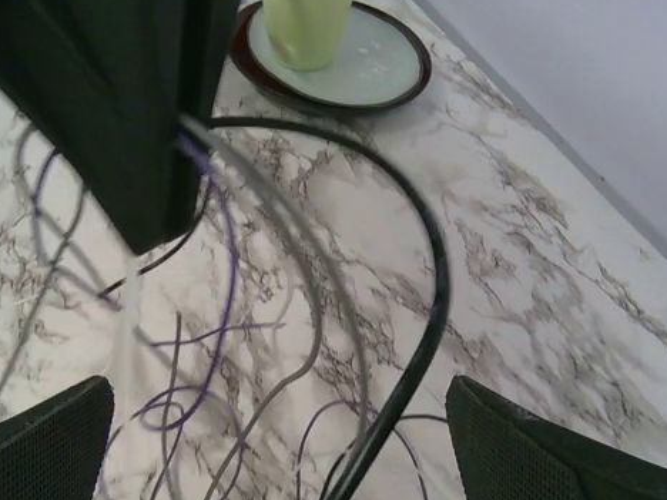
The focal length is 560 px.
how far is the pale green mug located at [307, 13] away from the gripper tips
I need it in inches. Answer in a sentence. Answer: Right now, the pale green mug located at [307, 13] is 16.9in from the gripper tips.
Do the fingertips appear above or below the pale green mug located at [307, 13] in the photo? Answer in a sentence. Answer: In the photo, the fingertips are below the pale green mug located at [307, 13].
